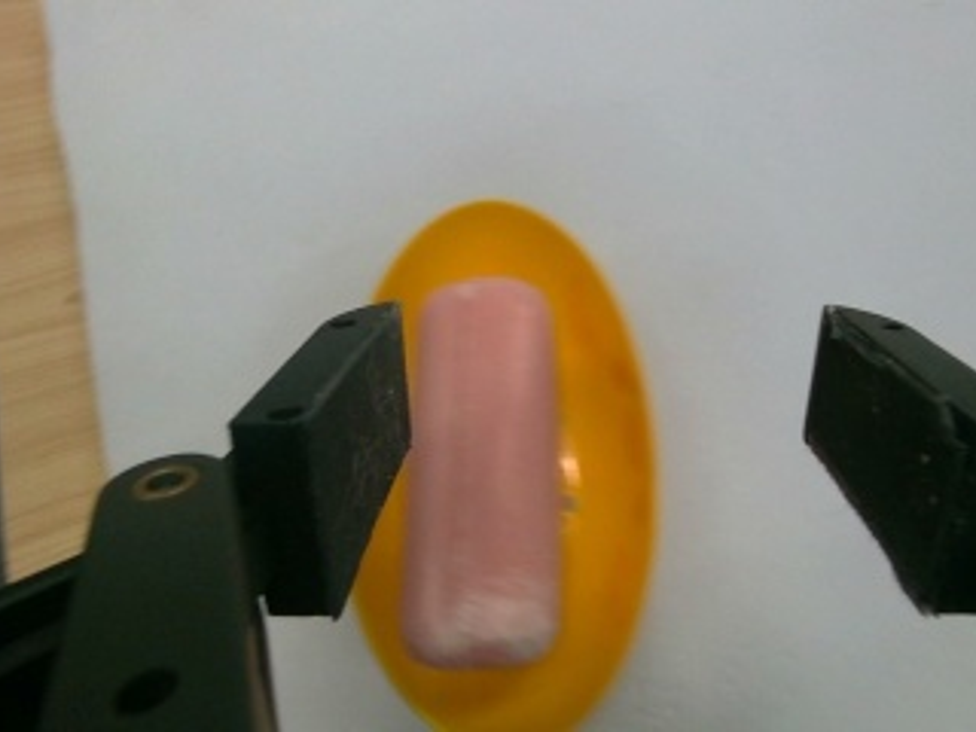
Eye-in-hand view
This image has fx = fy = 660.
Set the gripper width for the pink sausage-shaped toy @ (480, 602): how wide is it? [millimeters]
29 millimeters
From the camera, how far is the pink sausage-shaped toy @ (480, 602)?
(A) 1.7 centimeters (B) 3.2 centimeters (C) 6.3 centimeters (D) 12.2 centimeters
D
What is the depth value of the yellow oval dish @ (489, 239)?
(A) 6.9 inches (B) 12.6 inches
A
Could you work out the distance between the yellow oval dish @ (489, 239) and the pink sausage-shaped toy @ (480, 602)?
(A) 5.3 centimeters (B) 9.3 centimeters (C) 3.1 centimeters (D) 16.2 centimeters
B
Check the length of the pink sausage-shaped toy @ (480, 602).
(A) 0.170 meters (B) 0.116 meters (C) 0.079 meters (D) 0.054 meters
C
